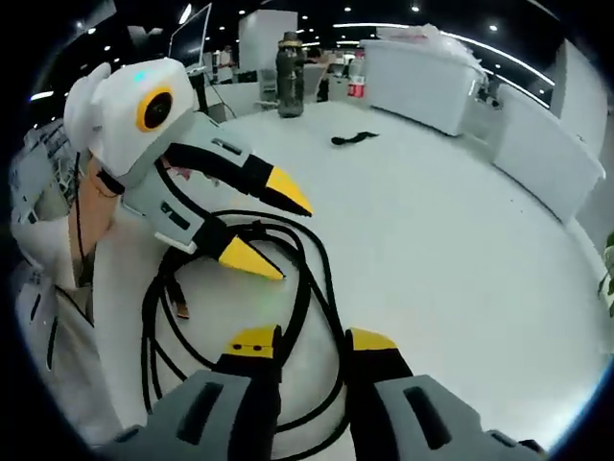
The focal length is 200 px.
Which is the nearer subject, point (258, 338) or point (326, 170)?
point (258, 338)

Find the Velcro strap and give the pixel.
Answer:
(352, 139)

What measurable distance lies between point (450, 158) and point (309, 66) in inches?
51.67

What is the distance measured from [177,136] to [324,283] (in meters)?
0.155

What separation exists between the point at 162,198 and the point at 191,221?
0.027 metres

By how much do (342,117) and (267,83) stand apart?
3.689 m

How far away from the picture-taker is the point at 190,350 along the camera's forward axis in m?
0.102

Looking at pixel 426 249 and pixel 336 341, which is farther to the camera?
pixel 426 249

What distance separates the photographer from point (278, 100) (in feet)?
1.484

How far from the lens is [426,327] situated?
12.2cm

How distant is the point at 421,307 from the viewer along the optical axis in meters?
0.134

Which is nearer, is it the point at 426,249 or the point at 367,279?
the point at 367,279

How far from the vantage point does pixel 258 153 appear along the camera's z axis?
12.16 inches

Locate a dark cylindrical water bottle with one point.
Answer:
(289, 62)

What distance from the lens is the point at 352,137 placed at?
14.47 inches

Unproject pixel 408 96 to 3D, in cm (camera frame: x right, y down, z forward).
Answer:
(29.6, -43.8, 51.0)

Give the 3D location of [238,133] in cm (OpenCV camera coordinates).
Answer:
(-17.6, -21.8, 39.2)

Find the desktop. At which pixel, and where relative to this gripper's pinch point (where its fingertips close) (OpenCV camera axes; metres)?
(460, 250), offset (0.140, -0.035, 0.048)

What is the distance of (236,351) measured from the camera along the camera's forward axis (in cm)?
7.2

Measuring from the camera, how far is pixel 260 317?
128mm
